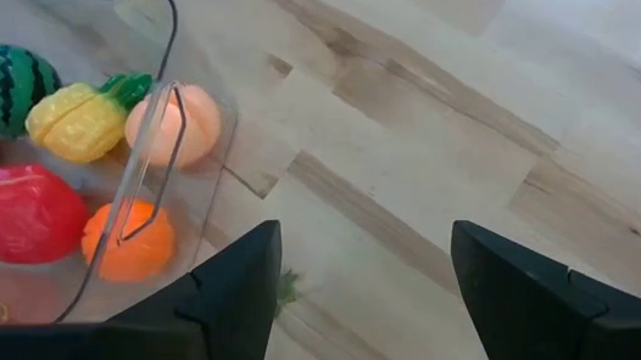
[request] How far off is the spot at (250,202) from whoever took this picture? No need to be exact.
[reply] 27 cm
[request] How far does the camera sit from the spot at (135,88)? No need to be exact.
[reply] 27 cm
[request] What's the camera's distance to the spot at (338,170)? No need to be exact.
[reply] 26 cm
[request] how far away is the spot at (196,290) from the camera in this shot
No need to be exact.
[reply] 7 cm
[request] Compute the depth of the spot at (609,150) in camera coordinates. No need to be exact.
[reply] 24 cm
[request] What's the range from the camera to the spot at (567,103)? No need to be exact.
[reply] 25 cm
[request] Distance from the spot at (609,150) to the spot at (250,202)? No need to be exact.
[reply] 23 cm
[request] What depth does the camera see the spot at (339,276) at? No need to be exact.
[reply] 25 cm
